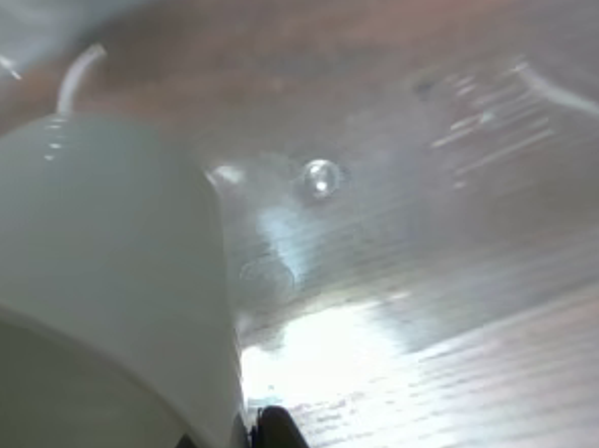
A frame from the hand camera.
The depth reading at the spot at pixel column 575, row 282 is 24.8 cm.
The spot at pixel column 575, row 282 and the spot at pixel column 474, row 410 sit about 6.1 cm from each other.
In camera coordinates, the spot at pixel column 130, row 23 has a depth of 21.6 cm.
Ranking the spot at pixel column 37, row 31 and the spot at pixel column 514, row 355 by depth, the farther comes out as the spot at pixel column 514, row 355.
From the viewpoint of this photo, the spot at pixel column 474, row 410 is 26.1 cm away.
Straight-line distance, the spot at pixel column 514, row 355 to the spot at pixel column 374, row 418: 5.7 cm.
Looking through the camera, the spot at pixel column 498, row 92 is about 22.8 cm away.
